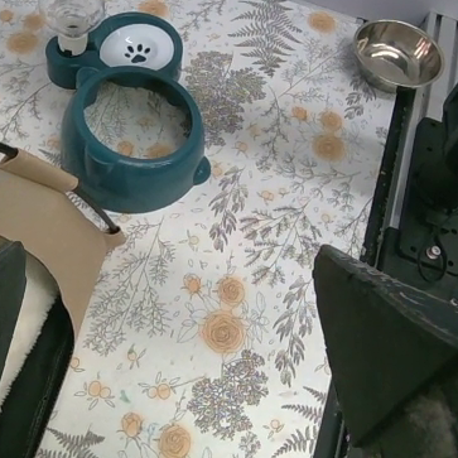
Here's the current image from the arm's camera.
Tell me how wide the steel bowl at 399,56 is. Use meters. About 0.113 meters.
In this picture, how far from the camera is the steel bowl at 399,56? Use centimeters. Somewhere near 66.7 centimeters.
